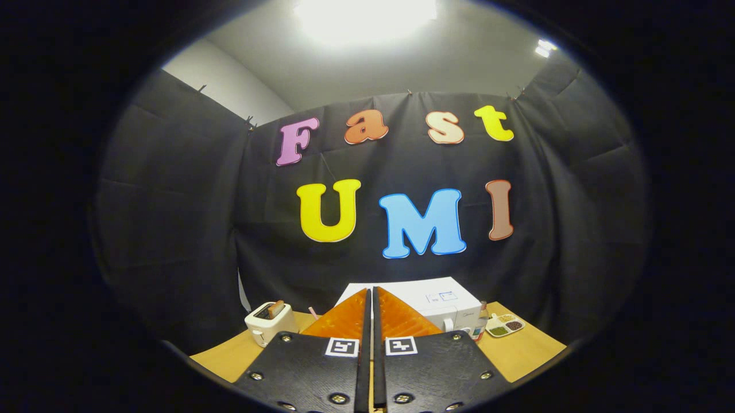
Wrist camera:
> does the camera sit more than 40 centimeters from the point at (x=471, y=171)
Yes
